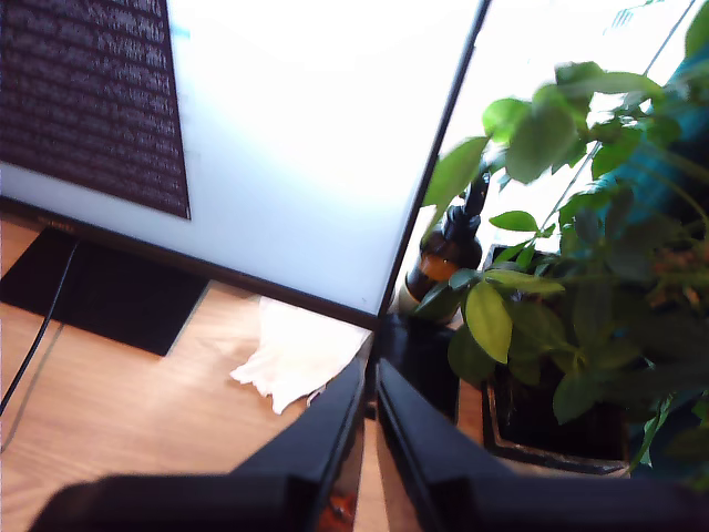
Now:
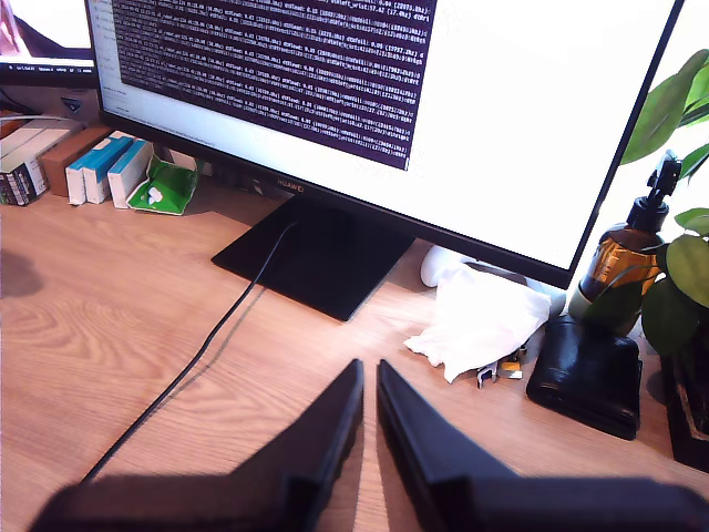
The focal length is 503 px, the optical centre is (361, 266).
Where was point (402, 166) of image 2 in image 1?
[183, 215]
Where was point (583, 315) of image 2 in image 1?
[409, 312]
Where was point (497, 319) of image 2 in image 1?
[322, 341]
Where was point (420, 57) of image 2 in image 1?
[169, 104]
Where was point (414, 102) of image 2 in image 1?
[177, 151]
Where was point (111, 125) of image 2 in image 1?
out of view
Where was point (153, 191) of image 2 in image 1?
out of view
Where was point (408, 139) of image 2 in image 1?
[180, 187]
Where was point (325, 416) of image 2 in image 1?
on the gripper
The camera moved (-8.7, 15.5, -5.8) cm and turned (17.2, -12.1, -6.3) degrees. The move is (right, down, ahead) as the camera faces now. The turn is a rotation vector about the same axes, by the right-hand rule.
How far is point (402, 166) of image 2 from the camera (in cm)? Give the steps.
Same point in image 1: (183, 215)
Lens distortion: small
Without the rotation = (183, 215) rotated by (-17.2, 12.1, 6.3) degrees = (293, 354)
Disparity in y = 354 - 166 = 188 px
Pixels from centre = 354 - 266 = 88 px
Depth = (focal length × move down - pixels from centre × move ahead) / disparity = (503 × 15.5 - 88 × (-5.8)) / 188 = (7796.5 - (-510.4)) / 188 = 8306.9 / 188 = 44.2 cm
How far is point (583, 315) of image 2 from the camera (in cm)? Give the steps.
Same point in image 1: (409, 312)
Lens distortion: small
Without the rotation = (409, 312) rotated by (-17.2, 12.1, 6.3) degrees = (514, 492)
Disparity in y = 492 - 315 = 177 px
Pixels from centre = 492 - 266 = 226 px
Depth = (focal length × move down - pixels from centre × move ahead) / disparity = (503 × 15.5 - 226 × (-5.8)) / 177 = (7796.5 - (-1310.8)) / 177 = 9107.3 / 177 = 51.5 cm
